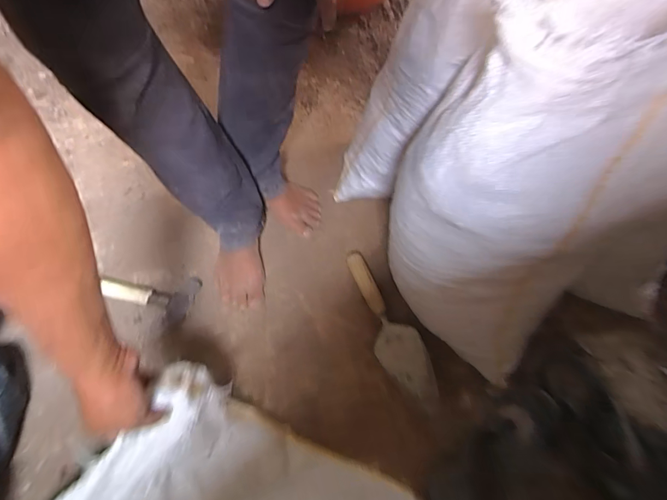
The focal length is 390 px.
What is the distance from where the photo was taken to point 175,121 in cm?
52.2

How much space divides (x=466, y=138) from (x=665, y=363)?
54.2 centimetres

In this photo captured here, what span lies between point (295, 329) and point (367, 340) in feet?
0.437

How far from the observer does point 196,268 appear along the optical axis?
77.2cm

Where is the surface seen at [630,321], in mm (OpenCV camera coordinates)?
(520, 125, 673)

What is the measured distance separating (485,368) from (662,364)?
0.910ft

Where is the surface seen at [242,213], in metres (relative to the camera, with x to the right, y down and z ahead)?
(-0.163, -0.065, 0.707)

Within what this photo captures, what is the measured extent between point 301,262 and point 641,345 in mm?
612

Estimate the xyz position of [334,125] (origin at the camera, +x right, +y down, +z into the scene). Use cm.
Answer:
(0.2, -30.2, 95.3)

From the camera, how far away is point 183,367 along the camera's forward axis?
0.513 metres

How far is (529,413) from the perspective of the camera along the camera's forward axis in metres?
0.597

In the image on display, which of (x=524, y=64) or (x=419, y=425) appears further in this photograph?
(x=419, y=425)

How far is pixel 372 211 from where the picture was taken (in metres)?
0.842

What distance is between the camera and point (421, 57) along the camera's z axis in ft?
1.813

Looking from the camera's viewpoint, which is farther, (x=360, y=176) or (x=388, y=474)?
(x=360, y=176)

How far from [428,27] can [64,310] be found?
0.525 meters

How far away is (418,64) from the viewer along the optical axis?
0.571m

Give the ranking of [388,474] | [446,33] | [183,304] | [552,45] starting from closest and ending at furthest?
1. [552,45]
2. [446,33]
3. [388,474]
4. [183,304]

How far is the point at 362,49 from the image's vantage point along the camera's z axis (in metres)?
1.077

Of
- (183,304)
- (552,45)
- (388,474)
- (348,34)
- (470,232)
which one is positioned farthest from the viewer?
(348,34)

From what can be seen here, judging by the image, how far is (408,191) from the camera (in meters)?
0.492

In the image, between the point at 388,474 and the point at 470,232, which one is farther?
the point at 388,474

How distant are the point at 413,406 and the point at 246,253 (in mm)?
403
